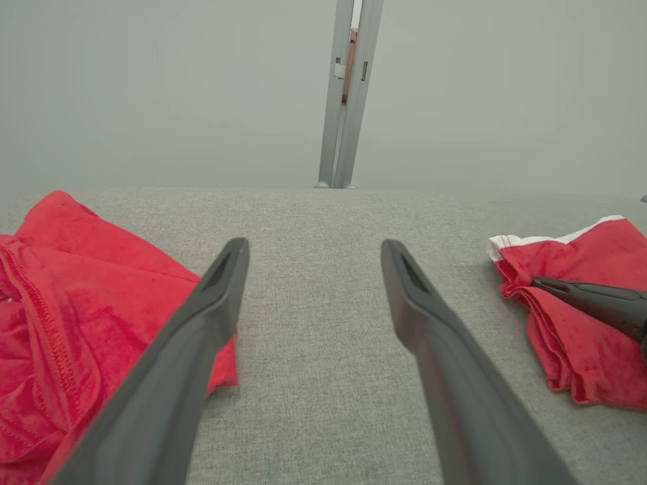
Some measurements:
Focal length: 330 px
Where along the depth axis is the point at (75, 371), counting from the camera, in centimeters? 15.2 cm
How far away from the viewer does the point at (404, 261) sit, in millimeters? 98 mm
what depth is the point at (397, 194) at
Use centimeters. 45.0 cm
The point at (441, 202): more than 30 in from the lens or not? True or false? false
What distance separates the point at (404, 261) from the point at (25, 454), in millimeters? 180 mm
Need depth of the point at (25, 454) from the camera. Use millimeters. 132 mm
